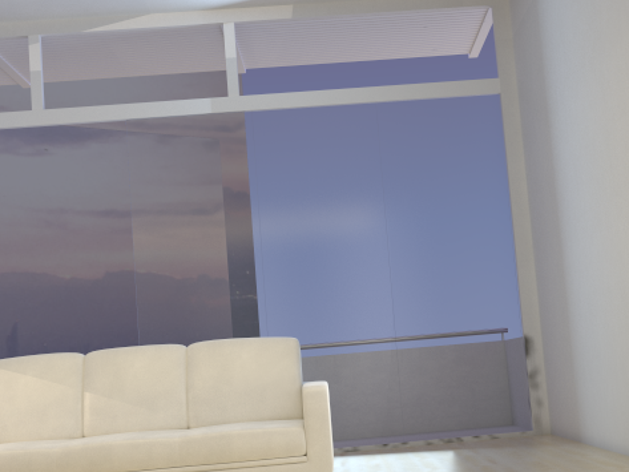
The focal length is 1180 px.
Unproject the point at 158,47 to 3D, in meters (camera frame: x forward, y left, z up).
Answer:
(10.21, 1.32, 1.61)

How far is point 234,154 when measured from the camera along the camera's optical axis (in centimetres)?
944

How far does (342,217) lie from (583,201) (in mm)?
2532

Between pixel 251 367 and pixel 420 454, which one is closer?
pixel 251 367

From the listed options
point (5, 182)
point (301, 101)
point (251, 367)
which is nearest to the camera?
point (251, 367)

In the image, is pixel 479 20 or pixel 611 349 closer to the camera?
pixel 611 349

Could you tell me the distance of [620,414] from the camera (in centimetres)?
675

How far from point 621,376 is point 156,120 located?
448 centimetres

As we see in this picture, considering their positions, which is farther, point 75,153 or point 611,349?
point 75,153

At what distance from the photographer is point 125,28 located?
955 centimetres

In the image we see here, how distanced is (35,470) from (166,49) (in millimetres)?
5078

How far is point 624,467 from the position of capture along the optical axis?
601 centimetres

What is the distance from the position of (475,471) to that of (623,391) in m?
0.97

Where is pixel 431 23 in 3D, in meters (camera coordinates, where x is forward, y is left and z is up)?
(10.02, -1.00, 1.82)

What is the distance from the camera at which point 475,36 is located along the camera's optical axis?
1051cm

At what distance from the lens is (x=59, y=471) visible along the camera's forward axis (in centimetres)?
605

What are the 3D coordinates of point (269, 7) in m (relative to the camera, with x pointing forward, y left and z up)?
(9.54, 0.36, 1.84)

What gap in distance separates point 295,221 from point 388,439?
1859 mm

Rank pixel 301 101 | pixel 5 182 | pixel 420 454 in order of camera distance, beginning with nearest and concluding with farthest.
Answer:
pixel 420 454
pixel 301 101
pixel 5 182

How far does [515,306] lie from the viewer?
30.4 feet

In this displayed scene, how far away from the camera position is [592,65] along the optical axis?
6778mm

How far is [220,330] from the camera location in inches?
366

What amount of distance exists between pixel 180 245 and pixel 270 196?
0.81m
